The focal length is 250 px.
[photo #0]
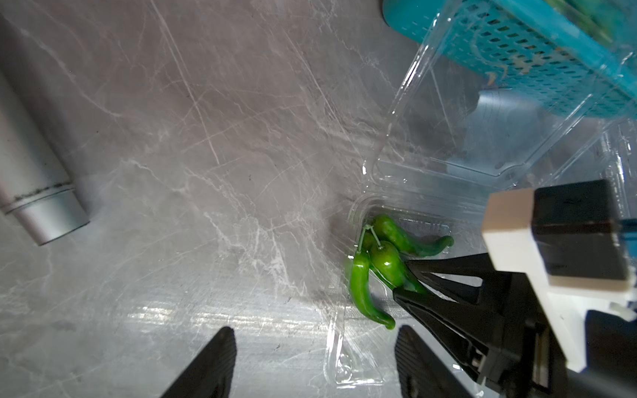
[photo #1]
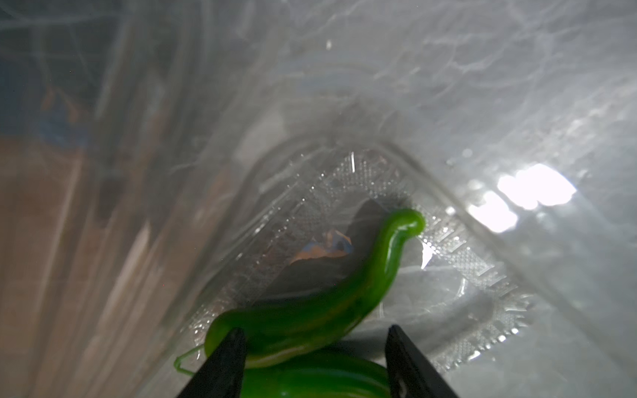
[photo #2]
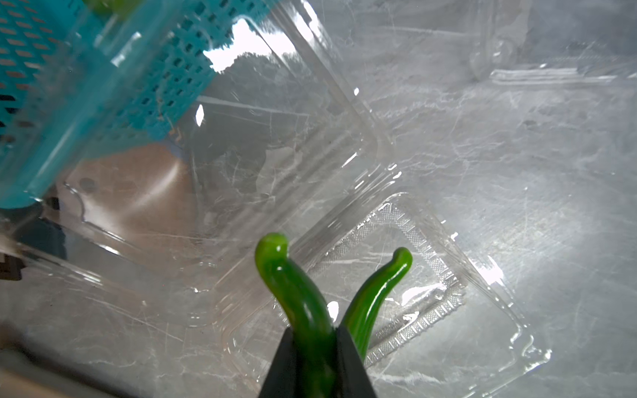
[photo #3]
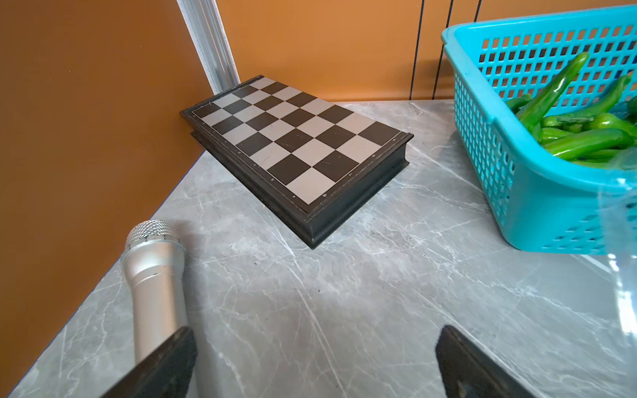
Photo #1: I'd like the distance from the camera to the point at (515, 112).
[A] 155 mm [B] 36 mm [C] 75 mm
C
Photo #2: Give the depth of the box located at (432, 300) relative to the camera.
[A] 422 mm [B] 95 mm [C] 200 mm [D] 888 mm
C
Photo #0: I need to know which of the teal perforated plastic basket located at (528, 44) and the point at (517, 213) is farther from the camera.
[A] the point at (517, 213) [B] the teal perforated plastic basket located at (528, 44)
B
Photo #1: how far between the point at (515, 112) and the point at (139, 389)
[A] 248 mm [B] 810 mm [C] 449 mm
A
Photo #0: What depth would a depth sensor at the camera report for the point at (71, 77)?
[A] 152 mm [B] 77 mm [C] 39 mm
A
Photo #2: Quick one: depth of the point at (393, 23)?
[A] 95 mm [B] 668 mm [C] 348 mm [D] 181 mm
D
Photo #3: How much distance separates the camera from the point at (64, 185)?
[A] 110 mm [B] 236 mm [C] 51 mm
B
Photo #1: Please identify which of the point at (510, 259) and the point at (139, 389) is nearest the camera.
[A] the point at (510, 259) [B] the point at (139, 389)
A
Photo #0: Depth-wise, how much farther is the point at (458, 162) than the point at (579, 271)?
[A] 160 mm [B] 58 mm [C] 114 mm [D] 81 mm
A
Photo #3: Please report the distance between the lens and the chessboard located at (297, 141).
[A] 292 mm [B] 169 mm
A
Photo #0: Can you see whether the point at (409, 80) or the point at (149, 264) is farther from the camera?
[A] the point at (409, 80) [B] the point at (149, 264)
A
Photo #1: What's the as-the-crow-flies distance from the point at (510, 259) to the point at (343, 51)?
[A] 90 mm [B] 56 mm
A
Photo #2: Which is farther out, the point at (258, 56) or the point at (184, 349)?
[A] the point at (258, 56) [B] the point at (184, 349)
B
